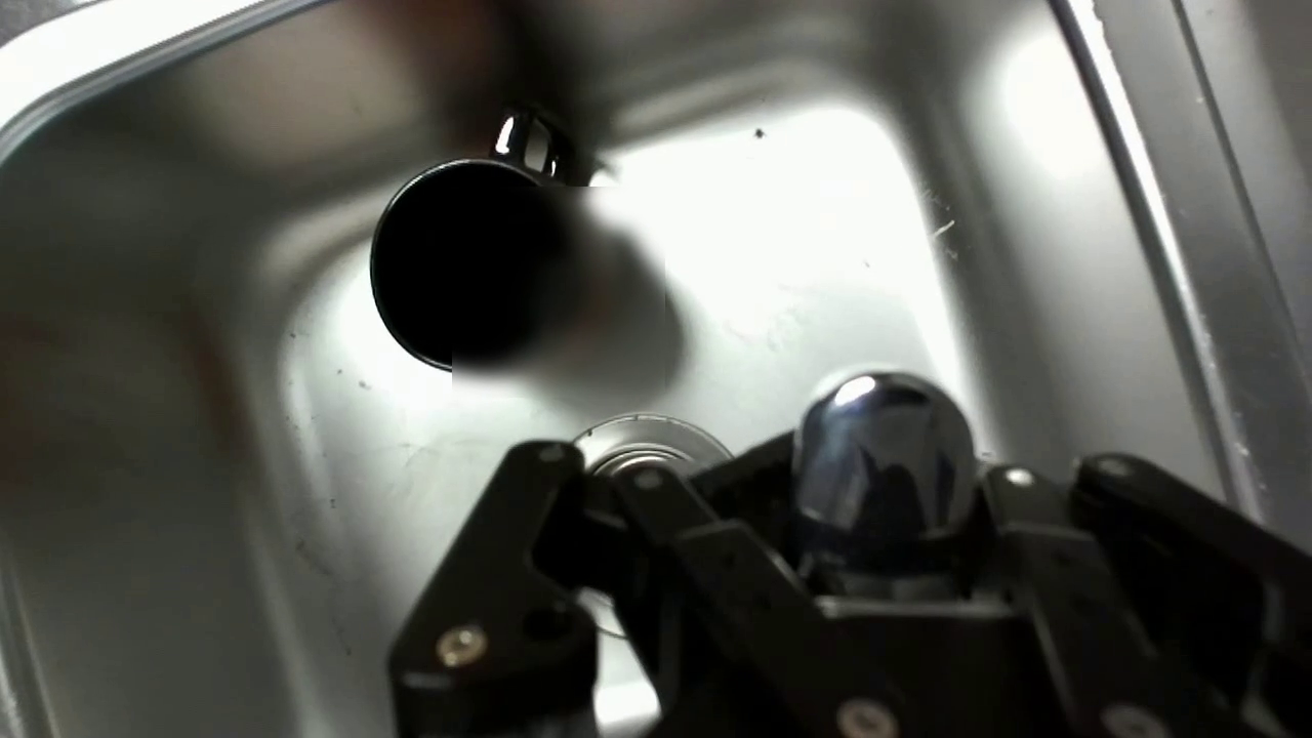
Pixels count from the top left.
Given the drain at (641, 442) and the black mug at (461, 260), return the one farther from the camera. The drain
